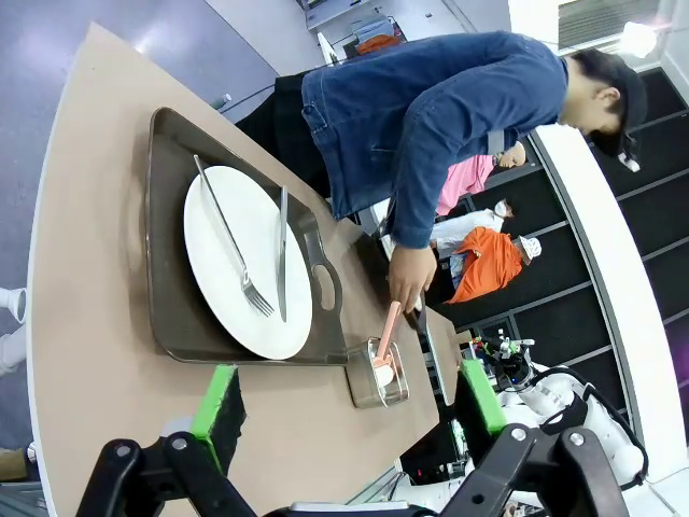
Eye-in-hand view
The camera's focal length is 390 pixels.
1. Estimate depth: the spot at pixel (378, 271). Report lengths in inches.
42.7 inches
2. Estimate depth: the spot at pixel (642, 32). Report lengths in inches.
106.6 inches
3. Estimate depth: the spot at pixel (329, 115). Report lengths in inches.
29.9 inches
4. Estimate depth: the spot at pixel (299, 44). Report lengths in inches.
115.7 inches
